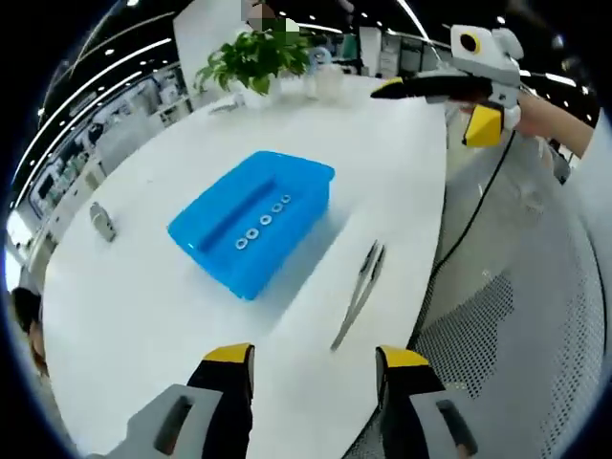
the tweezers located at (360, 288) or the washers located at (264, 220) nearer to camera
the tweezers
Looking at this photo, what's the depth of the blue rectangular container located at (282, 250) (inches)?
roughly 7.7 in
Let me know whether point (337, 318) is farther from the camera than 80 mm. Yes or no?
yes
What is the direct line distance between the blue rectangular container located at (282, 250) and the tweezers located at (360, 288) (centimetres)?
roughly 8.6 cm
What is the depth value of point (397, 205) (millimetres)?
roughly 256 mm
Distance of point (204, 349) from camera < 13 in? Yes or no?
yes
